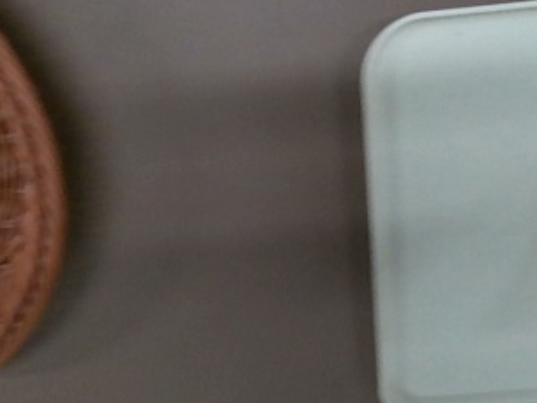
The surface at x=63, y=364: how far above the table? about 0.000 meters
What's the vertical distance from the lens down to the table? about 0.394 meters
